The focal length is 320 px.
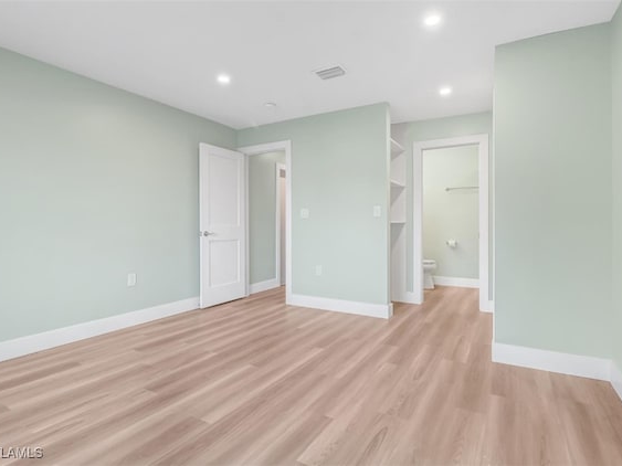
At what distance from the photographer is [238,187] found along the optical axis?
14.9 ft

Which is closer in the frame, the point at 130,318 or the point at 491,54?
the point at 491,54

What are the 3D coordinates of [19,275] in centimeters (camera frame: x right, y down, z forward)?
(-229, 33, 258)

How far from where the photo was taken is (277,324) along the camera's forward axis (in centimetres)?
334

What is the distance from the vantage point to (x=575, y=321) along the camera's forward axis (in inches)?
83.6

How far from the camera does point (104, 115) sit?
3141mm

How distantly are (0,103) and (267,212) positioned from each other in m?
3.34

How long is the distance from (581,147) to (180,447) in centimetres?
294

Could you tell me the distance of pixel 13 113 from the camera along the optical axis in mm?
2561

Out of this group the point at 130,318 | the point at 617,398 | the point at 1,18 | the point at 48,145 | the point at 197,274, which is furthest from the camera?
the point at 197,274

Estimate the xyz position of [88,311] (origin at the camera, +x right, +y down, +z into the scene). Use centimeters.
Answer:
(-205, 73, 302)

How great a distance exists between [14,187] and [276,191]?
136 inches

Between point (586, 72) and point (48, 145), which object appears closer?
point (586, 72)

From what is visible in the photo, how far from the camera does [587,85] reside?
6.87ft

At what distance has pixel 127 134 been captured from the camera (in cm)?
334

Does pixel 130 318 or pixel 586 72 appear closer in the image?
pixel 586 72

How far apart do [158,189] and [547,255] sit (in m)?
3.74

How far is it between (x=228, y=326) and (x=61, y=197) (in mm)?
1883

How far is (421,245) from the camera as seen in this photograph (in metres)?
4.13

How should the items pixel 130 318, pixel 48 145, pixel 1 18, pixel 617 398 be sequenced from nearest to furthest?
1. pixel 617 398
2. pixel 1 18
3. pixel 48 145
4. pixel 130 318

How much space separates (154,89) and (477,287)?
530 centimetres

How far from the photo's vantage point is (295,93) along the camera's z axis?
11.0 ft

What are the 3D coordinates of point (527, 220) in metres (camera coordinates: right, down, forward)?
(1.57, -0.09, 2.27)
